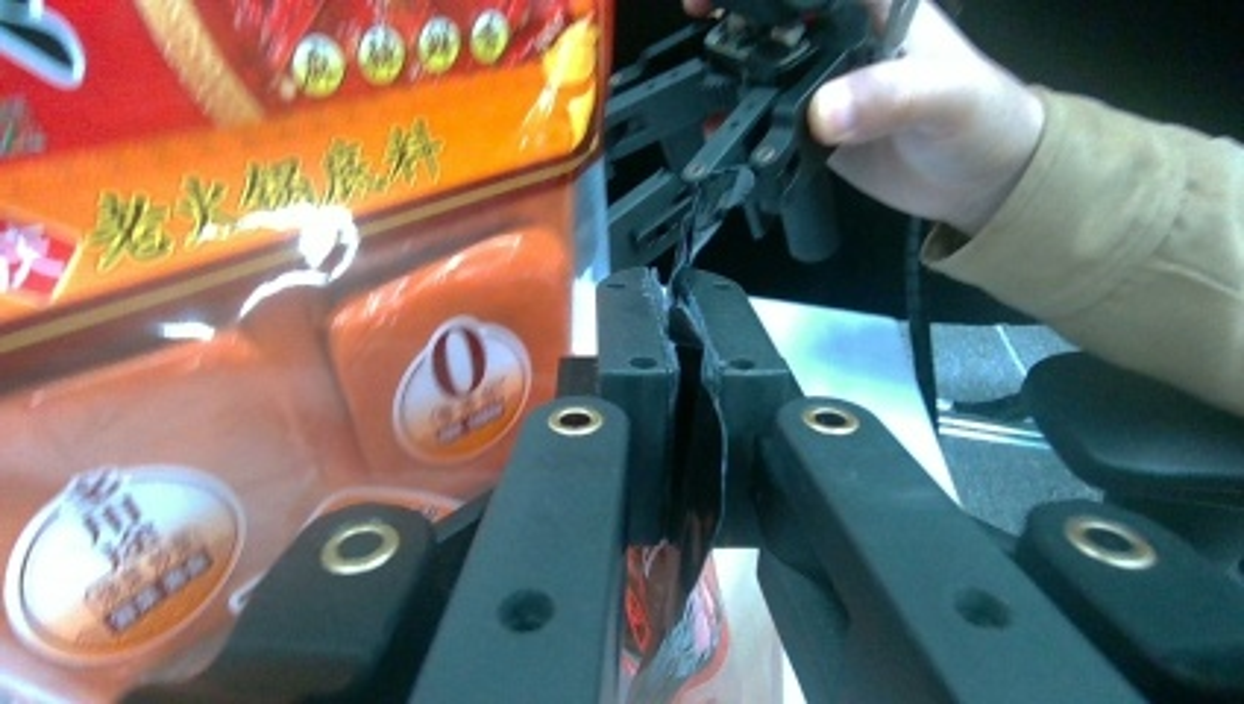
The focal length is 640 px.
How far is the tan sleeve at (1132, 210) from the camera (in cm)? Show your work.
Real span ≈ 10.1 cm
Endpoints: (1077, 344), (1167, 127)
Span in pixels = √((1167 - 1077)² + (344 - 127)²) = 235 px
Distance = focal length × real span / span in pixels = 640 × 10.1 / 235 = 27.5 cm
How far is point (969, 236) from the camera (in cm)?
30.0
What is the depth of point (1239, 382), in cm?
28.8
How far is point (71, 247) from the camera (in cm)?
9.5
